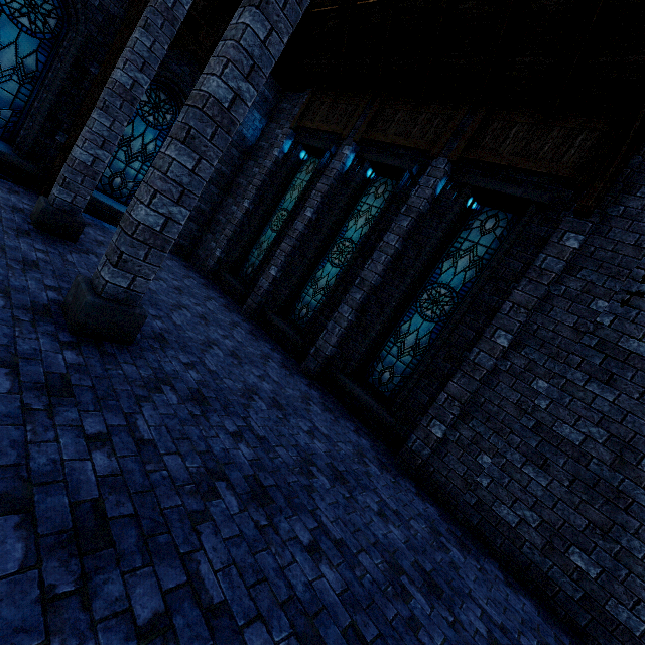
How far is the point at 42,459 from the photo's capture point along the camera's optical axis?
89.3 inches

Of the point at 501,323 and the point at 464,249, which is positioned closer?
the point at 501,323

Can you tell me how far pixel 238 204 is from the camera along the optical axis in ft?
37.3

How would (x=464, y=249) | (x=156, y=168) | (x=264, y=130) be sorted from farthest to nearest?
1. (x=264, y=130)
2. (x=464, y=249)
3. (x=156, y=168)

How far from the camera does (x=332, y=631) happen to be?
2354mm

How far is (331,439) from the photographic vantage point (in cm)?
528

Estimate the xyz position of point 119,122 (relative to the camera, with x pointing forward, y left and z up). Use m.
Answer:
(6.25, 3.94, 3.88)

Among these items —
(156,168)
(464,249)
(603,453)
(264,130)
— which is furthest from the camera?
(264,130)

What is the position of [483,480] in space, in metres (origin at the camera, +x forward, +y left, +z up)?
(5.23, -2.61, -2.56)

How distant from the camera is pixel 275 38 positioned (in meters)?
3.70

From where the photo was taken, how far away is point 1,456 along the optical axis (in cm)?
213

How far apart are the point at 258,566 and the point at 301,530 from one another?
68cm

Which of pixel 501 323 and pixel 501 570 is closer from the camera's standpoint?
pixel 501 570

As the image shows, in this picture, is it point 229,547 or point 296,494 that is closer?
point 229,547

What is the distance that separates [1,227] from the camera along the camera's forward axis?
5.33 metres

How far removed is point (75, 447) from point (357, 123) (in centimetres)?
958

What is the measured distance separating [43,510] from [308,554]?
6.68 feet

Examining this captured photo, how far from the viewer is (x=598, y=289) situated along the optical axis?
5027mm

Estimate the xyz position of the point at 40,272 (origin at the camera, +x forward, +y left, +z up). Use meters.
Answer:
(4.71, 4.11, 0.73)

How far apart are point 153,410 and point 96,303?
1.47 meters

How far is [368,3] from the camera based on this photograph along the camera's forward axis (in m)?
8.37

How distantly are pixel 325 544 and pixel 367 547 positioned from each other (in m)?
0.60

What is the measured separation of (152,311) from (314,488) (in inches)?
164
